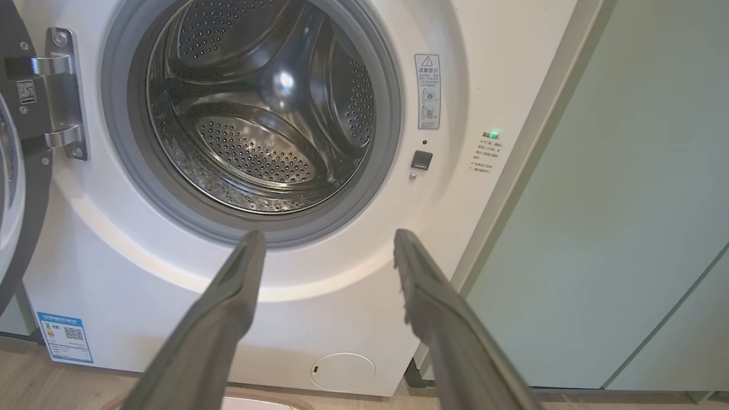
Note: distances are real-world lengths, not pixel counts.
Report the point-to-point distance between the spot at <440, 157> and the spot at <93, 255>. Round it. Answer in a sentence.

The actual distance between the spot at <440, 157> and the spot at <93, 255> is close to 47 cm.

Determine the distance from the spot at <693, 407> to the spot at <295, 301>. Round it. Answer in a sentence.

From the spot at <693, 407> to the spot at <295, 301> it is 106 cm.

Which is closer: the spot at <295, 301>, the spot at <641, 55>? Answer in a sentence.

Of the spot at <295, 301> and the spot at <641, 55>, the camera is closer to the spot at <641, 55>.

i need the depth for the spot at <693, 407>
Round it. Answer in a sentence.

The spot at <693, 407> is at a depth of 84 cm.

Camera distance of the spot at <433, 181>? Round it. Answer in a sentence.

The estimated depth of the spot at <433, 181> from the camera is 42 cm.

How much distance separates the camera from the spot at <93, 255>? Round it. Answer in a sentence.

Along the camera's viewing axis, the spot at <93, 255> is 41 cm out.

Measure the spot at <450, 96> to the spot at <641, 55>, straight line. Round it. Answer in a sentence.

The spot at <450, 96> and the spot at <641, 55> sit about 21 cm from each other.

